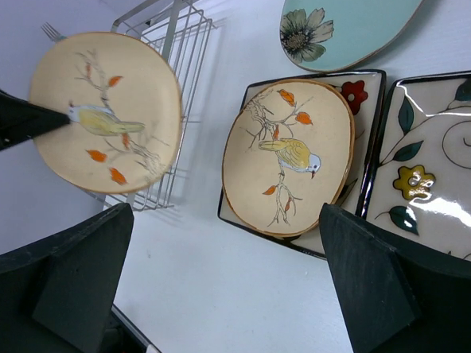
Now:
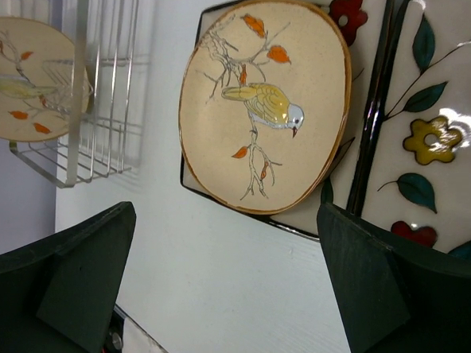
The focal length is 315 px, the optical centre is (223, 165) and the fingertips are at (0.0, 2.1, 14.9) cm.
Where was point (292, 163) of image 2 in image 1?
[310, 198]
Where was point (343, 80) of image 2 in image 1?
[348, 137]
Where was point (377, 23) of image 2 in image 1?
[374, 100]
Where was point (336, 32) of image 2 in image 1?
[345, 104]
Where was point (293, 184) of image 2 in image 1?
[310, 213]
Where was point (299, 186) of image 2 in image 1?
[314, 214]
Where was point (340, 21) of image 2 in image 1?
[349, 97]
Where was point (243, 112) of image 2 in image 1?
[274, 159]
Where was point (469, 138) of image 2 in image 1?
[441, 181]
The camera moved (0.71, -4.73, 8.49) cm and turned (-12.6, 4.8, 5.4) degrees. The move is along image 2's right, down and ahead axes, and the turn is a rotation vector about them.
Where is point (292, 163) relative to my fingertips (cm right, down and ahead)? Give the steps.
Match in image 1: (310, 198)
Lens distortion: small
With the camera's turn undone = (310, 198) rotated by (12.6, -4.8, -5.4) degrees = (282, 122)
Disparity in y = 122 - 163 = -41 px
Pixels from centre = 122 - 165 = -43 px
Depth = (focal length * move down - pixels from centre * move ahead) / disparity = (315 * (-4.73) - (-43) * 8.49) / (-41) = (-1489.95 - (-365.07)) / (-41) = -1124.88 / (-41) = 27.4 cm
Right of the camera = (x - centre x) * depth / focal length = (292 - 223) * 27.4 / 315 = 6.0 cm
Down from the camera = (y - centre y) * depth / focal length = (163 - 165) * 27.4 / 315 = -0.2 cm
Offset = (right, down, depth) - fingertips = (6.0, -0.2, 27.4) - (0.0, 2.1, 14.9) = (6.0, -2.3, 12.5) cm
Between the fingers? no
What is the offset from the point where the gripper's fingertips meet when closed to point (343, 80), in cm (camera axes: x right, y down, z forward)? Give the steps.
Match in image 1: (348, 137)
Lens distortion: small
With the camera's turn undone = (348, 137) rotated by (12.6, -4.8, -5.4) degrees = (317, 56)
Disparity in x = 317 - 343 = -26 px
Pixels from centre = 317 - 223 = 94 px
Depth = (focal length * move right - pixels from centre * move ahead) / disparity = (315 * 0.71 - 94 * 8.49) / (-26) = (223.65 - 798.06) / (-26) = -574.41 / (-26) = 22.1 cm
Right of the camera = (x - centre x) * depth / focal length = (343 - 223) * 22.1 / 315 = 8.4 cm
Down from the camera = (y - centre y) * depth / focal length = (80 - 165) * 22.1 / 315 = -6.0 cm
Offset = (right, down, depth) - fingertips = (8.4, -6.0, 22.1) - (0.0, 2.1, 14.9) = (8.4, -8.1, 7.2) cm
Between the fingers? no
